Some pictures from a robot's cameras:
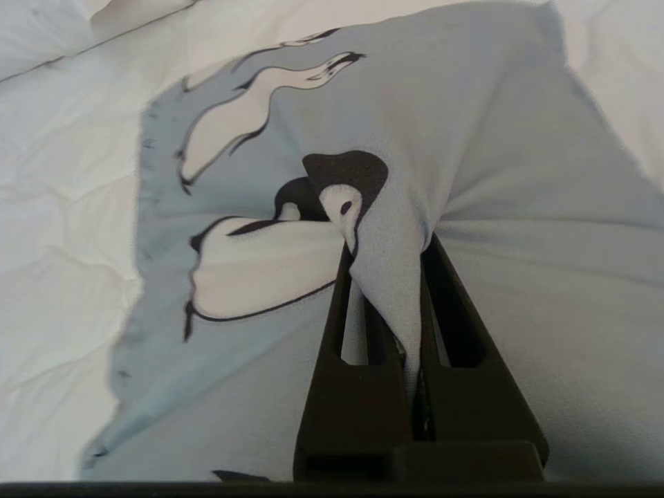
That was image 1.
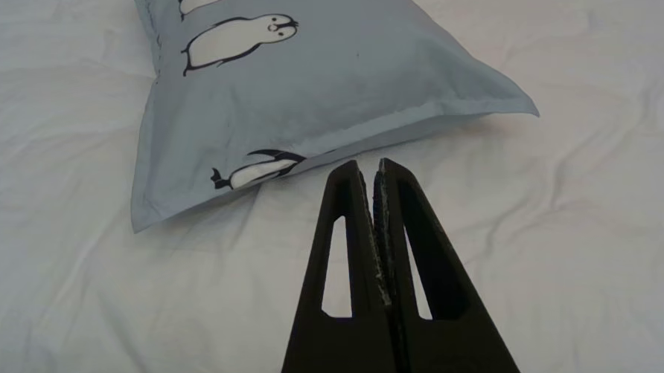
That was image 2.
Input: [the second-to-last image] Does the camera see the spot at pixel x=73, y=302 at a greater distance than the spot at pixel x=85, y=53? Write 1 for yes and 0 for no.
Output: 0
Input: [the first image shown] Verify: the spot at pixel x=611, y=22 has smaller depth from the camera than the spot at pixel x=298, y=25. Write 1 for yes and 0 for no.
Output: 1
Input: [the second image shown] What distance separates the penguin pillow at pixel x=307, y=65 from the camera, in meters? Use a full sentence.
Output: The camera depth at the penguin pillow at pixel x=307, y=65 is 0.429m.
